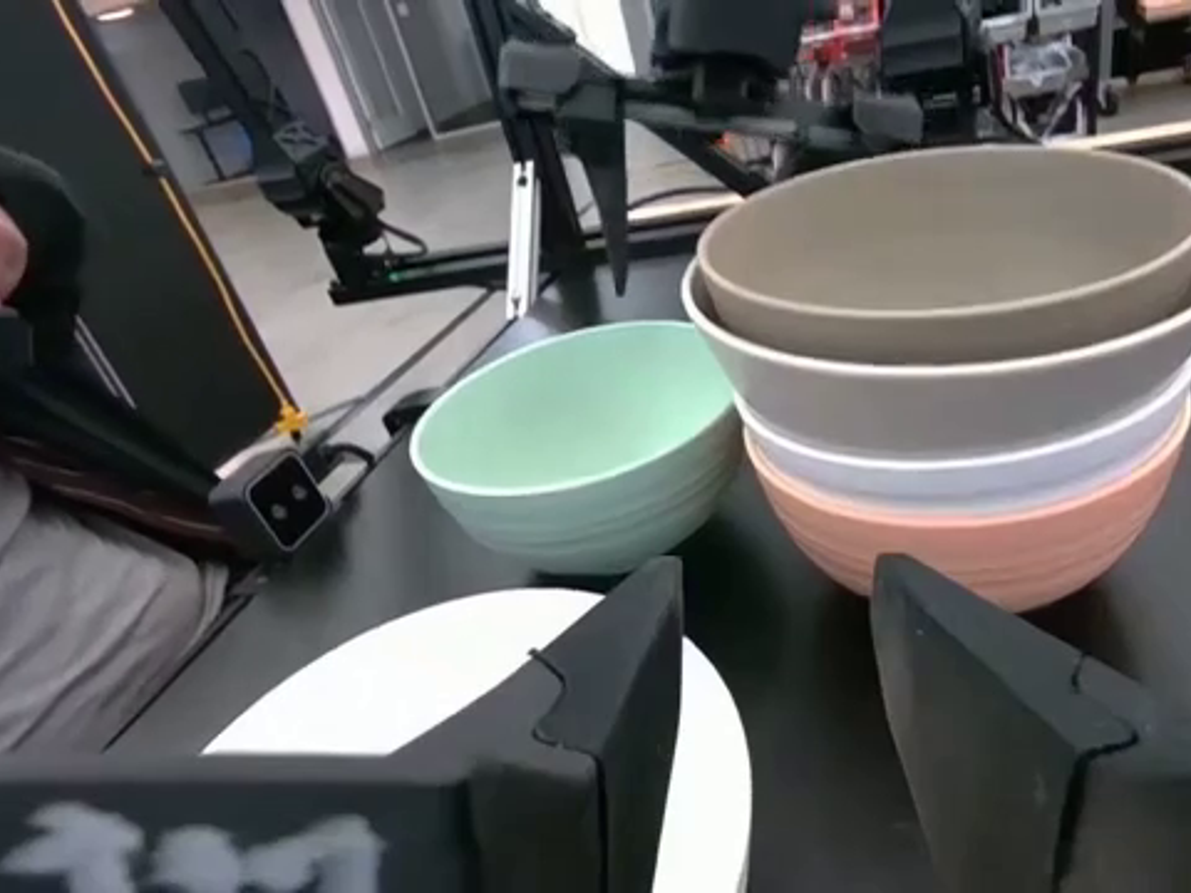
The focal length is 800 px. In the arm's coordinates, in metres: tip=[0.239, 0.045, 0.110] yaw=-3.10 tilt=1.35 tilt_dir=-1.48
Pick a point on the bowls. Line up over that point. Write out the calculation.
Bowls: at (914, 537)
Going straight down, the gripper lands: below the image
Offset right in the image ≈ 0.031 m
Offset up in the image ≈ 0.074 m
Image right, in the arm's axes = (cos(yaw), sin(yaw)) = (cos(-3.10), sin(-3.10)) = (-0.999, -0.042)
Image up, in the arm's axes = (-sin(yaw), cos(yaw)) = (0.042, -0.999)
Move = offset right × image right + offset up × image up = 0.031 × (-0.999, -0.042) + 0.074 × (0.042, -0.999) = (-0.028, -0.075) m
New position = tip + move = (0.239, 0.045) + (-0.028, -0.075) = (0.211, -0.030) m
Length of the move = √((-0.028)² + (-0.075)²) = 0.080 m
Lined up to begin with (within 0.02 m)? 0.080 ≥ 0.02, so no
